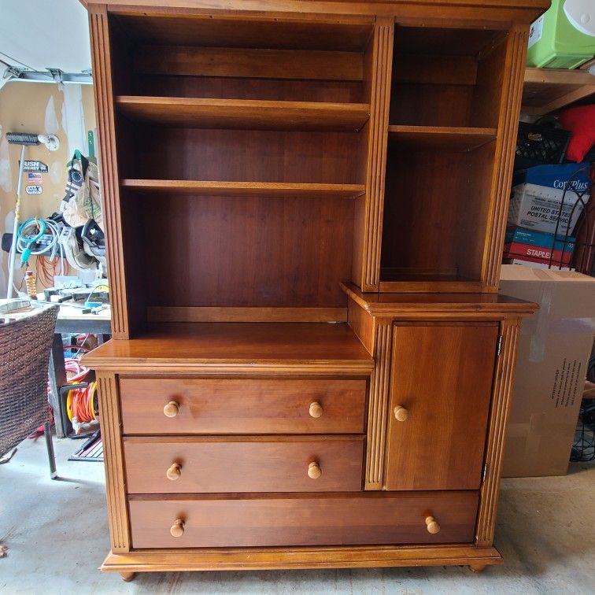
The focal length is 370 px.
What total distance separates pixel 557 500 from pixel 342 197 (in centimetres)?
173

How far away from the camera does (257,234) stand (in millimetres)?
1542

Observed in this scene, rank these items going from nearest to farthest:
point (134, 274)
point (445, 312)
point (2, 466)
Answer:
1. point (445, 312)
2. point (134, 274)
3. point (2, 466)

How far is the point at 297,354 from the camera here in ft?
3.91

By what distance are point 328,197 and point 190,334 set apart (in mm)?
773

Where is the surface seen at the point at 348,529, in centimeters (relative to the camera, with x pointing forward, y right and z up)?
(129, 18, -81)

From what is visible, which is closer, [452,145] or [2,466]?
[452,145]

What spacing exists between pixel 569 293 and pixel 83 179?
9.75 feet

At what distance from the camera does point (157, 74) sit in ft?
4.61

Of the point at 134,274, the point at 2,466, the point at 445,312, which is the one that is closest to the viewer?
the point at 445,312

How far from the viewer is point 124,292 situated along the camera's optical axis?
4.16 ft

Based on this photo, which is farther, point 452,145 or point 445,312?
point 452,145

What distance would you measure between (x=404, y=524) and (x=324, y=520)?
0.28 m

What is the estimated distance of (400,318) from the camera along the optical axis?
1.16 metres

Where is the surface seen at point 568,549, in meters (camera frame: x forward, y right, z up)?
(1.47, 1.08, -1.01)

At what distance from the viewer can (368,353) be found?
3.97 ft

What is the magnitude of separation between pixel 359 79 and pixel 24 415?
1925mm

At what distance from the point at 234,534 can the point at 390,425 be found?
0.66 m

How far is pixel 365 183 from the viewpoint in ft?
4.17

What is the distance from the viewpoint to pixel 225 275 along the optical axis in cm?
156

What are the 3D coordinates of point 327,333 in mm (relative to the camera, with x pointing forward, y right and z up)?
(1431, 114, -139)

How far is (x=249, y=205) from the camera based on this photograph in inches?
59.9

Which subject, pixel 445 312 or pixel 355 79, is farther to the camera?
pixel 355 79
